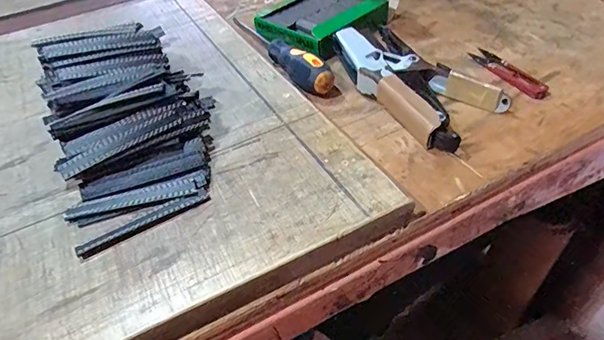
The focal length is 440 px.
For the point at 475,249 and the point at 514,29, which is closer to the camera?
the point at 514,29

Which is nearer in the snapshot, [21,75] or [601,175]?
[601,175]

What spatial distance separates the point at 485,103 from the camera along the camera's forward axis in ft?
1.301

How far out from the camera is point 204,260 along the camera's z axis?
0.277 metres

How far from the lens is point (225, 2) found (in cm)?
64.8

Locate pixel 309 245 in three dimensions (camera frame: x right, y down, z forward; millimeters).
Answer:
(5, 48, 278)

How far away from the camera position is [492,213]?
35.7cm

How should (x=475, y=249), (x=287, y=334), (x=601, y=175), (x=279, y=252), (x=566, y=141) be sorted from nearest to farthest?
(x=279, y=252)
(x=287, y=334)
(x=566, y=141)
(x=601, y=175)
(x=475, y=249)

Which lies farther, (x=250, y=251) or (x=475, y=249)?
(x=475, y=249)

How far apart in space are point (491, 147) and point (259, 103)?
0.207 metres

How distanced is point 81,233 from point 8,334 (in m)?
0.073

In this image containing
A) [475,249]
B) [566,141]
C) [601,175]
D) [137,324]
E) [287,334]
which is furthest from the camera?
[475,249]

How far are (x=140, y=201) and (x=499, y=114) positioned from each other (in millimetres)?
315

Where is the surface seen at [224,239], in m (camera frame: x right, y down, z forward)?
(-0.051, 0.046, 0.288)

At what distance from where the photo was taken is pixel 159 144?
0.335 m

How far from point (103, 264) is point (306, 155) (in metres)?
0.162

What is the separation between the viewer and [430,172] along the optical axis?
0.348m

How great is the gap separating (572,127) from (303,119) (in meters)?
0.233

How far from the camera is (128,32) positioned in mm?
395

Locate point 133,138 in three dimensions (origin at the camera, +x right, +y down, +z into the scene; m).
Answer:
(-0.127, -0.023, 0.328)

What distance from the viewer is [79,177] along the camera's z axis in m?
0.320

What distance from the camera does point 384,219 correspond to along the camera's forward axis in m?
0.298

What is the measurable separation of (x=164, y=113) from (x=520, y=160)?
0.289 metres
